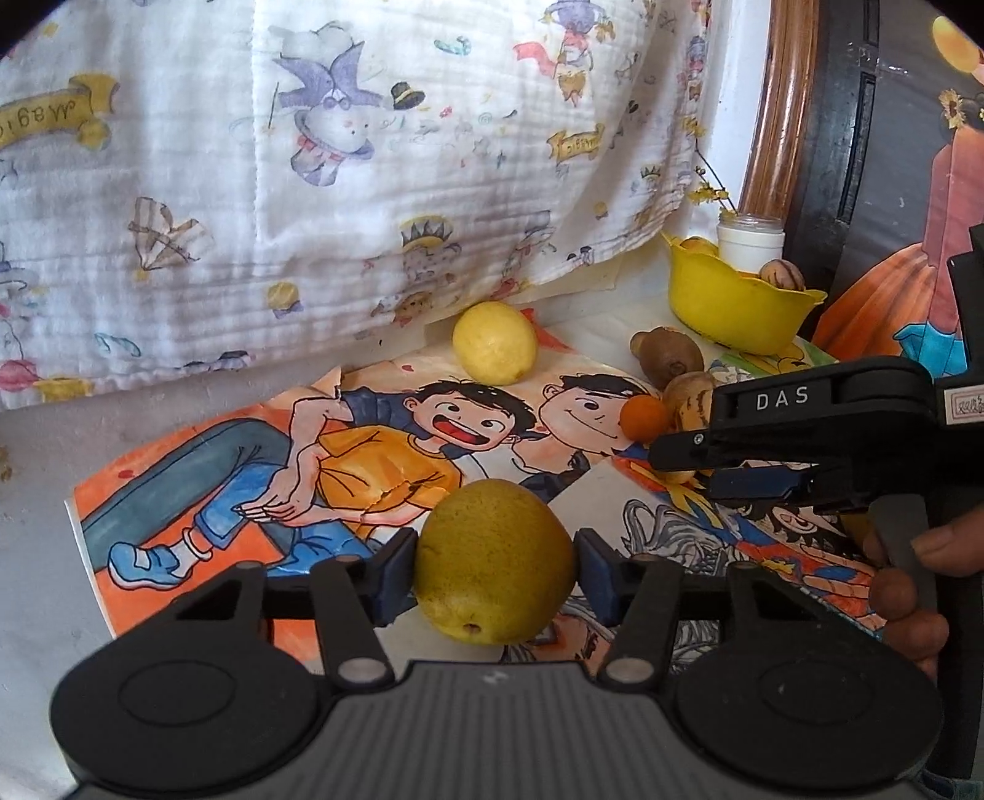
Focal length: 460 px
**Question:** between the yellow-green pear and the lemon which is further from camera
**Answer:** the lemon

**Question:** How wide does the hand have to open to take the lemon?
**Answer:** 0.056 m

**Question:** Calculate the distance from the yellow-green pear at column 495, row 560 to the printed white cloth at column 308, row 184.
**Answer:** 0.164 m

**Question:** What is the distance between the camera and the white jar?
**Answer:** 0.413 m

**Question:** Camera distance of the printed white cloth?
**Answer:** 0.160 m

